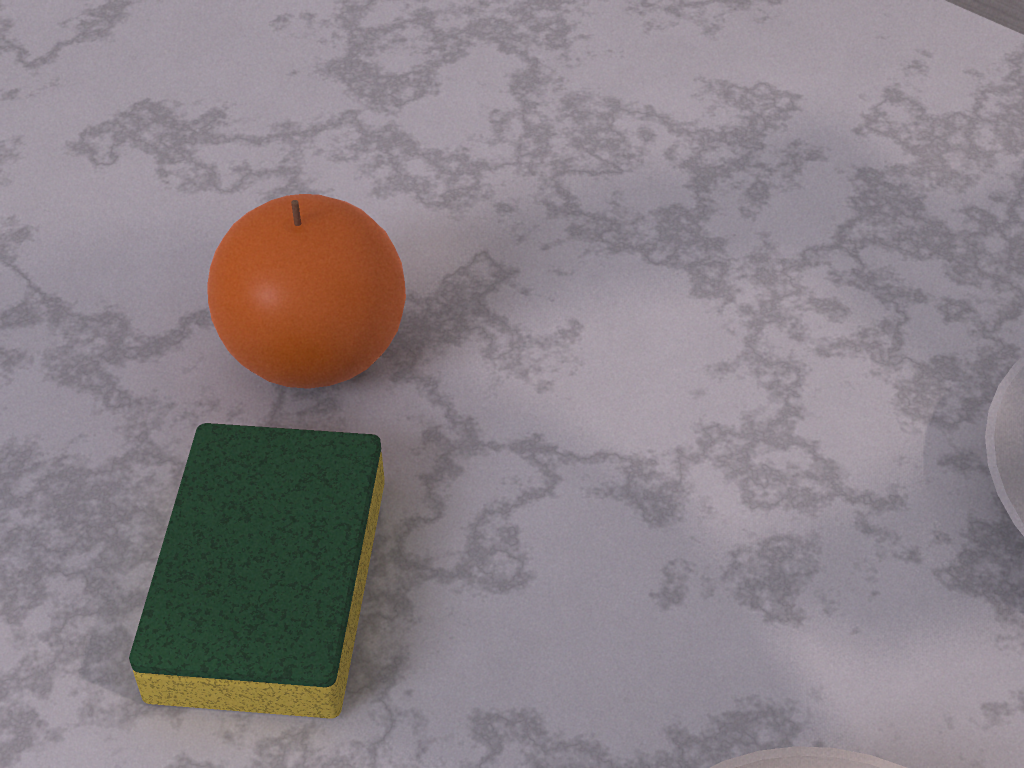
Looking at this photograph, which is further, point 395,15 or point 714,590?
point 395,15

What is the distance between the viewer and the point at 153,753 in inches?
20.47

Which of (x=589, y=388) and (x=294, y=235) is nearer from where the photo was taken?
(x=294, y=235)

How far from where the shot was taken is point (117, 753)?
1.706 ft

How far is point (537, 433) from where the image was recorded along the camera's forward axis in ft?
1.993

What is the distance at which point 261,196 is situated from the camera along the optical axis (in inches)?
27.46

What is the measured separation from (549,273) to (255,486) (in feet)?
0.546

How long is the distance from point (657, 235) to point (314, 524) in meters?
0.211

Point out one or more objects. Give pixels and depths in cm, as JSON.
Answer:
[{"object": "sponge", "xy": [261, 572], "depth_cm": 53.5}]

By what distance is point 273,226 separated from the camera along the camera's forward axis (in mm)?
587

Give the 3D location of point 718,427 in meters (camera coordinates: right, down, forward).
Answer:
(0.076, 0.016, 0.609)

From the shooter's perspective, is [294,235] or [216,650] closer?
[216,650]

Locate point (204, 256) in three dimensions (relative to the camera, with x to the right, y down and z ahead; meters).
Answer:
(-0.125, -0.052, 0.673)

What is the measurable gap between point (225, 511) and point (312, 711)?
7.5 cm

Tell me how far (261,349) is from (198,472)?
2.01 inches

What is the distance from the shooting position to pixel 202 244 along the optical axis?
678mm

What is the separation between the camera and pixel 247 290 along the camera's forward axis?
580 mm

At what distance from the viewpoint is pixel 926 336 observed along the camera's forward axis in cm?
63.9
